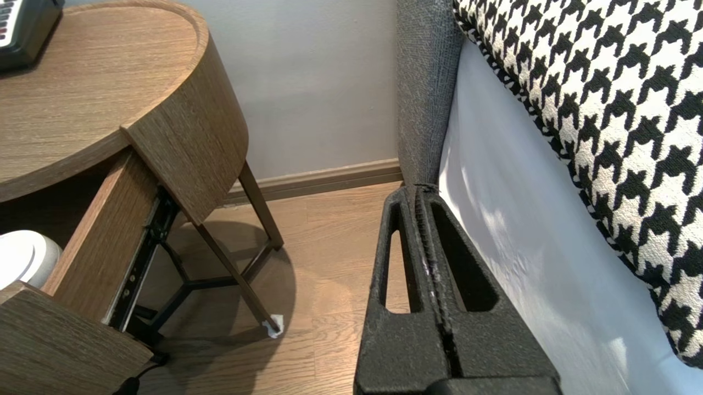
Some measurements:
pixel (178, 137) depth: 0.367 m
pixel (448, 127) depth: 0.486 m
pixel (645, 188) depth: 0.190 m
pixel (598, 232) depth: 0.247 m
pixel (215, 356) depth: 0.827 m
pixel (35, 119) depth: 0.344 m
